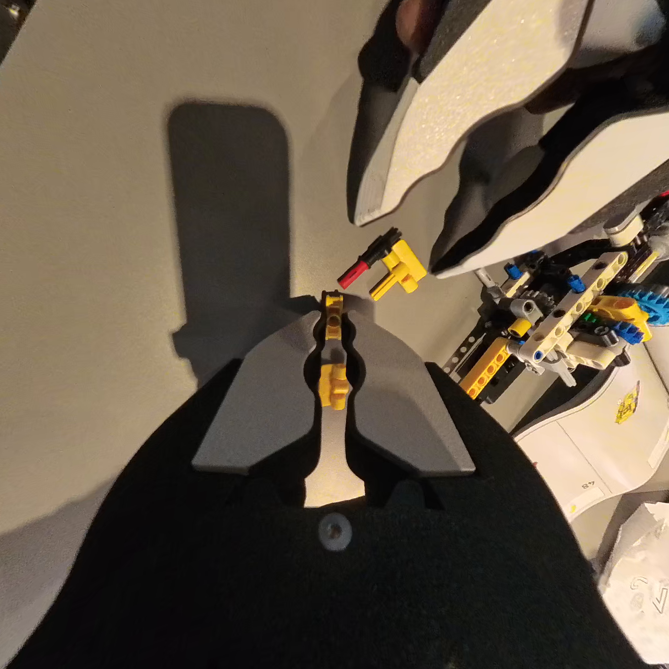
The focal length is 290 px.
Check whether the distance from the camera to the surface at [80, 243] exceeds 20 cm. no
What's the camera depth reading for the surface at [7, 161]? approx. 10.2 cm
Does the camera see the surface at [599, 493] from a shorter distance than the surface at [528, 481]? no
